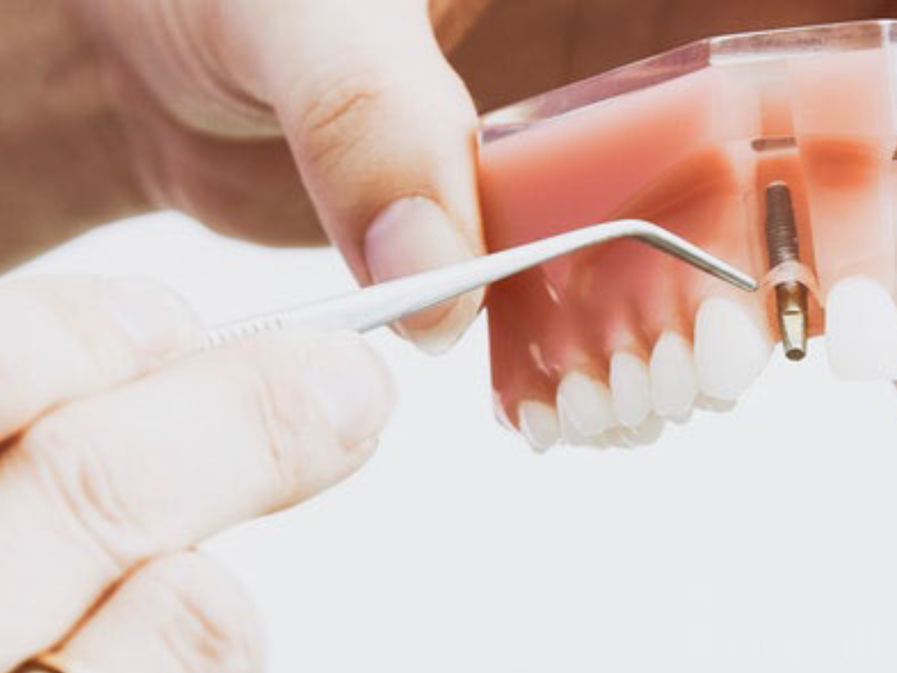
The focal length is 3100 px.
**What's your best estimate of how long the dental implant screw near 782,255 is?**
21 mm.

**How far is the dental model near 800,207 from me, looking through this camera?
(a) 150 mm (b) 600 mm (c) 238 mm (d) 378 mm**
(d)

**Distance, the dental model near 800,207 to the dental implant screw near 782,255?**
8 mm.

